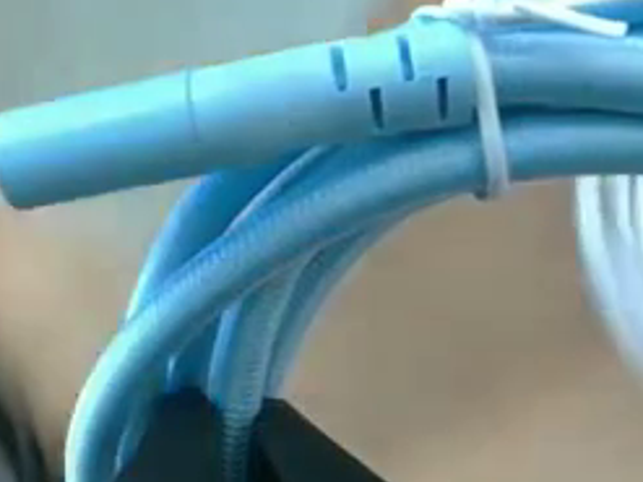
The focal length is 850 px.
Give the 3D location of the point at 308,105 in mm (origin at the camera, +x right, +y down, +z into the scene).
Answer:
(-2, -13, 84)

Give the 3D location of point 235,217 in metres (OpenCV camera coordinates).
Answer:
(-0.010, -0.003, 0.096)

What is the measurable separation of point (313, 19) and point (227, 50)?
29mm

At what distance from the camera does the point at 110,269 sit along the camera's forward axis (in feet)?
0.912

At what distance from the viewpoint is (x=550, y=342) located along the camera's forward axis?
0.824 ft

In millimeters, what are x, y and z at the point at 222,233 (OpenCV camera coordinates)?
(-12, -1, 97)

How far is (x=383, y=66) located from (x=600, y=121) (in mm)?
22

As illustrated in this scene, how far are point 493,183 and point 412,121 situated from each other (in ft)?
0.033

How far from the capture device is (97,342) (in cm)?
27.9

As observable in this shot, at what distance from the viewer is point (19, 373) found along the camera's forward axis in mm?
285

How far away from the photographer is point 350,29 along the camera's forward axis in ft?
0.873

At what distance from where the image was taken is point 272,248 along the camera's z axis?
0.090 metres

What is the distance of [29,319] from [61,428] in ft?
0.131

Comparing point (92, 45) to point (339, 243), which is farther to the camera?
point (92, 45)

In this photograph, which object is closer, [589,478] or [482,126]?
[482,126]

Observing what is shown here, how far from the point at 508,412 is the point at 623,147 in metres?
0.176

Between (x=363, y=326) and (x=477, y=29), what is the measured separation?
182mm

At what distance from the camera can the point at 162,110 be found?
83 millimetres

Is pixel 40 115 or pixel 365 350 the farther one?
pixel 365 350

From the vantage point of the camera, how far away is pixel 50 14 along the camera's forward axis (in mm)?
284

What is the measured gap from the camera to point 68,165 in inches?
3.28
